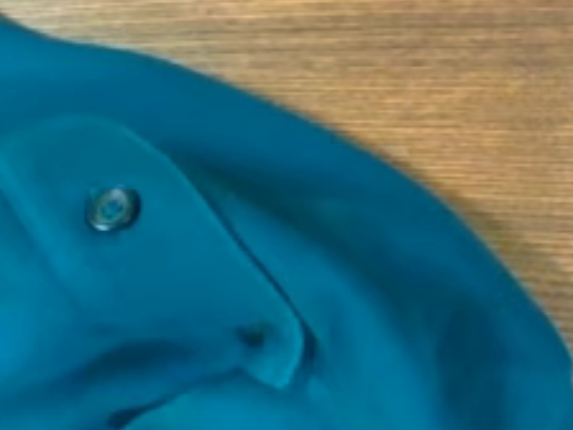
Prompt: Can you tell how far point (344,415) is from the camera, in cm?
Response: 18.9 centimeters

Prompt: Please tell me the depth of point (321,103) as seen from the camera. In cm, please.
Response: 27.4 centimeters

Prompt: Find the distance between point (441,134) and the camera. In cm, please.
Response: 26.8 centimeters

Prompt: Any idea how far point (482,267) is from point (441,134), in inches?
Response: 2.5 inches

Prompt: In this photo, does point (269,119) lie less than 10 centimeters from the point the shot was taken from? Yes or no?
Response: no

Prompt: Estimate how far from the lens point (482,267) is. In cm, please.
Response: 21.7 centimeters

